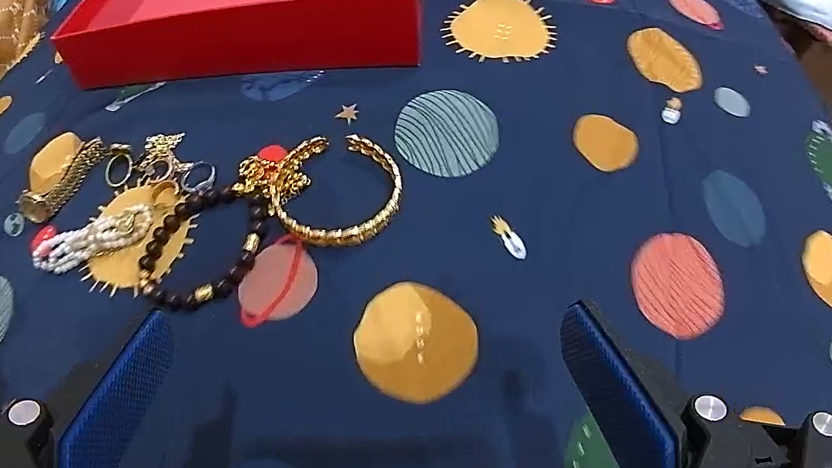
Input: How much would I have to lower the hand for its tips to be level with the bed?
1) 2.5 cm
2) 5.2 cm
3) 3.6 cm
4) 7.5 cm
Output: 2
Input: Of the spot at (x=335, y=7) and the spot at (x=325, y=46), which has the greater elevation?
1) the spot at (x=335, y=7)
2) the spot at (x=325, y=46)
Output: 1
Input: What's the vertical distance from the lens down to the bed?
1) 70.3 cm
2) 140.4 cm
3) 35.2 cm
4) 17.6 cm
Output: 4
